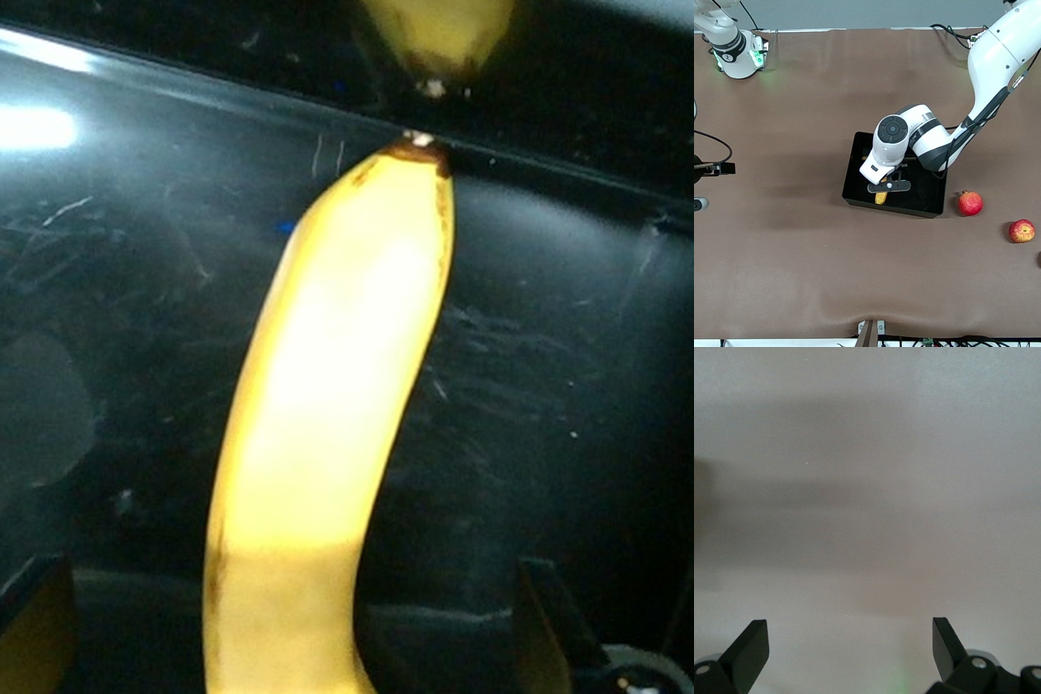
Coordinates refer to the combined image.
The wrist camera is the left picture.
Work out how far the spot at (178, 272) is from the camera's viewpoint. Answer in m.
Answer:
0.181 m
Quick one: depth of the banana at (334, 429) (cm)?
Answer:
15.2 cm
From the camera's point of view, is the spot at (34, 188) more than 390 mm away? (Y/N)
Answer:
N
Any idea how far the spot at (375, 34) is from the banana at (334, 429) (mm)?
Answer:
76 mm
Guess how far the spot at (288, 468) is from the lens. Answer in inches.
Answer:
6.0 in
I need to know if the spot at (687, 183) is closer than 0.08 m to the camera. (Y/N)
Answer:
N
